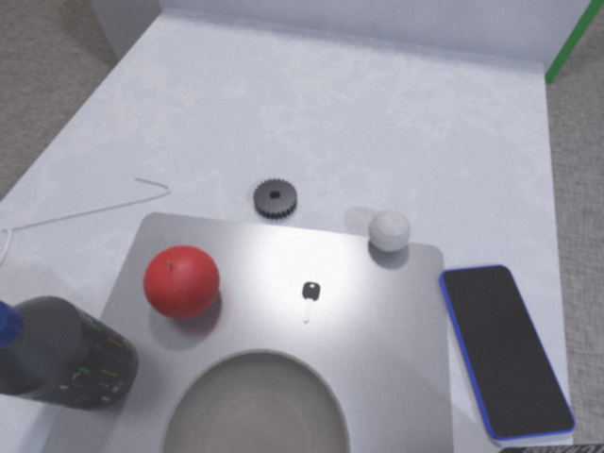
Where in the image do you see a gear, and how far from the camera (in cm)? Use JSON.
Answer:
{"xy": [278, 205], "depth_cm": 43.5}

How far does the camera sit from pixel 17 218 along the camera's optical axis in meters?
0.448

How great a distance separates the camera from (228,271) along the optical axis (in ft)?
1.333

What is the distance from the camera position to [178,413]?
1.014ft

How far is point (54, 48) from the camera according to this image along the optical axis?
1954 millimetres

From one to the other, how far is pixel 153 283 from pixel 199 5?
0.553 meters

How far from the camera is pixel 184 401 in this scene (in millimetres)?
313

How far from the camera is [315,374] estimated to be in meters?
0.318

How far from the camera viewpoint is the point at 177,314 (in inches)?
13.47

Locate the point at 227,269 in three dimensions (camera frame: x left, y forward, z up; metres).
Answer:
(0.081, 0.407, -0.047)

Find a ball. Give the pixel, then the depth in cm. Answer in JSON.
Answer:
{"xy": [389, 230], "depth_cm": 38.2}

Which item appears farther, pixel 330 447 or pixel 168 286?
pixel 168 286

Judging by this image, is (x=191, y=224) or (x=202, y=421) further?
(x=191, y=224)

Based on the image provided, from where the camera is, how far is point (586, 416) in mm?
1036

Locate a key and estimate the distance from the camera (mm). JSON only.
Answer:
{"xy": [310, 296], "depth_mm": 386}

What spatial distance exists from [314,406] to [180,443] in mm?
114

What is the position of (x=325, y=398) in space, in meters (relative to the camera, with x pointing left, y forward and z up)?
(-0.020, 0.317, -0.146)

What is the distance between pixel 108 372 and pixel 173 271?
0.094m

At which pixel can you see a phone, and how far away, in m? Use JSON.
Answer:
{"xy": [504, 355], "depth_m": 0.349}
